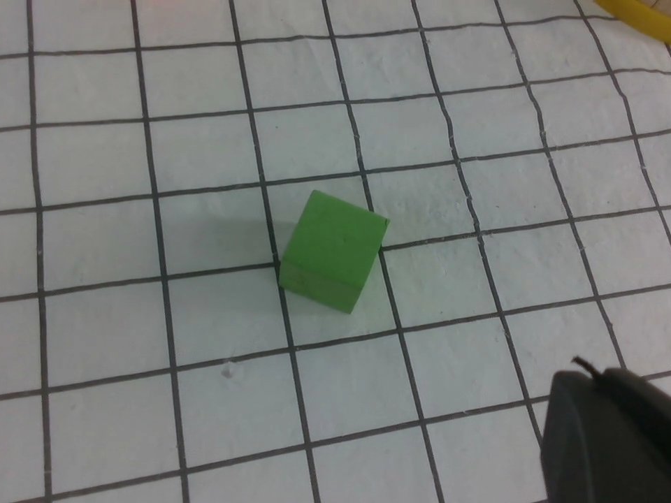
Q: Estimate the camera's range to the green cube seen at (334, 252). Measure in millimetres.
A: The depth is 251 millimetres.
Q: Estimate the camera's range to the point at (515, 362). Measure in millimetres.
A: The depth is 281 millimetres.
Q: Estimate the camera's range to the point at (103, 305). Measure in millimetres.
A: The depth is 267 millimetres.
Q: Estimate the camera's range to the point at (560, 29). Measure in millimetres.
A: The depth is 354 millimetres.
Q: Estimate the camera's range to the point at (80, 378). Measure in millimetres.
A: The depth is 255 millimetres.
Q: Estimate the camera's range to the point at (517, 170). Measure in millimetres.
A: The depth is 317 millimetres.
